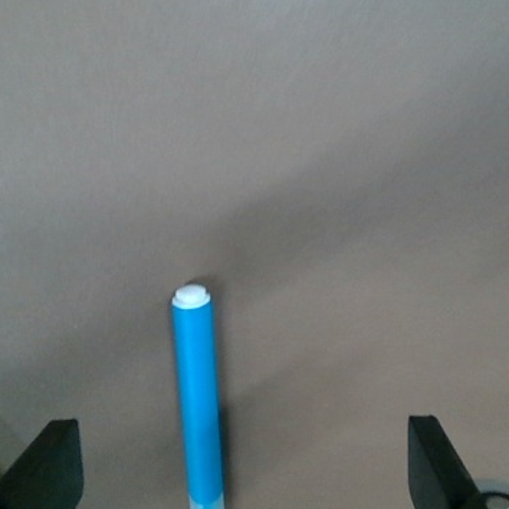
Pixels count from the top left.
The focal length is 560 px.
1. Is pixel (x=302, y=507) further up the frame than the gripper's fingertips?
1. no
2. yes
1. no
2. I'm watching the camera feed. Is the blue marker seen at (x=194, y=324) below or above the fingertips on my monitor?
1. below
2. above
2. above
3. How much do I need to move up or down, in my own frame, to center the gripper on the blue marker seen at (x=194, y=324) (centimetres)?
1.4 centimetres up
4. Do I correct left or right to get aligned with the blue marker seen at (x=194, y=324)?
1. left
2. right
1. left
